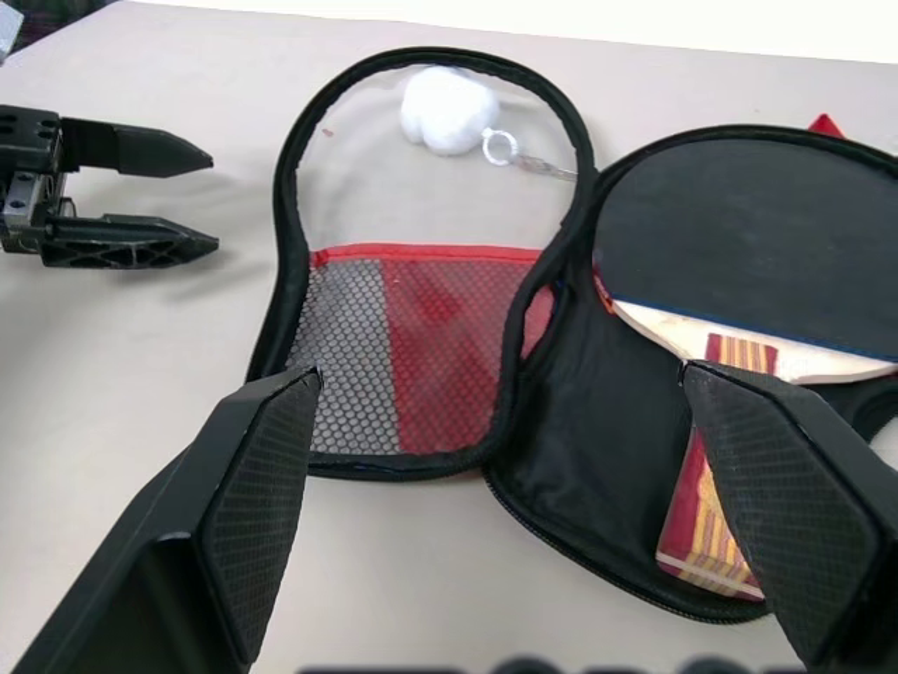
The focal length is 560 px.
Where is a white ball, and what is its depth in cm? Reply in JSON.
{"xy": [446, 111], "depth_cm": 34.8}
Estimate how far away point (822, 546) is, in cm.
6.7
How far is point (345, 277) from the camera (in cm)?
28.3
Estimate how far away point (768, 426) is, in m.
0.078
